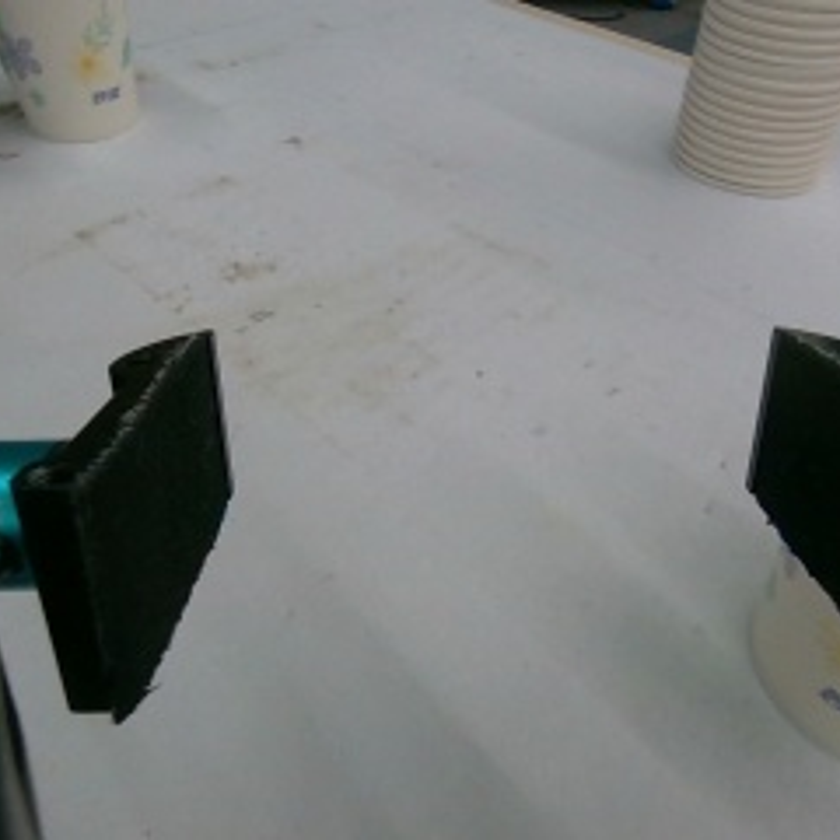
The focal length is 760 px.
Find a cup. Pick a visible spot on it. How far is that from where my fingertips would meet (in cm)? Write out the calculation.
Where the fingertips would meet: pixel (490, 463), depth ≈ 11.2 cm
Cup: pixel (61, 40), depth ≈ 34.2 cm
Ahead = object depth - fingertip depth = 34.2 - 11.2 = 23.0 cm
Right of the fingertips ≈ -17.6 cm
Down from the fingertips ≈ -17.8 cm
Straight-line distance = sqrt(ahead^2 + right^2 + down^2) = sqrt(23.0^2 + (-17.6)^2 + (-17.8)^2) = 34.0 cm
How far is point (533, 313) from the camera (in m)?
0.281
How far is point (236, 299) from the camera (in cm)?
28.2
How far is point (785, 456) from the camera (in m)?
0.102
